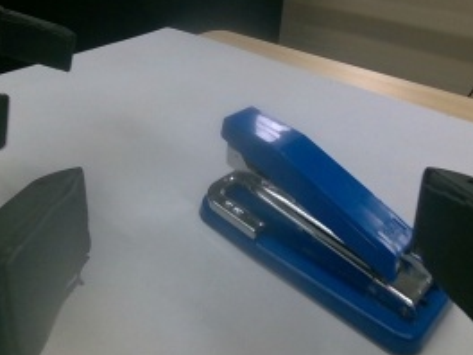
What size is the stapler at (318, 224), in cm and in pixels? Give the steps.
Real span ≈ 12.8 cm
Edge pixels: (228, 161), (444, 312)
Span in pixels = √((444 - 228)² + (312 - 161)²) = 264 px
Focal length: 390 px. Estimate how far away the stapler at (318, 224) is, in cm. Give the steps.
Depth = focal length · real span / span in pixels = 390 · 12.8 / 264 = 18.9 cm
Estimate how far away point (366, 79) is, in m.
0.452
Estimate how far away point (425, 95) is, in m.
0.414
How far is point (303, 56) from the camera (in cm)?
51.9
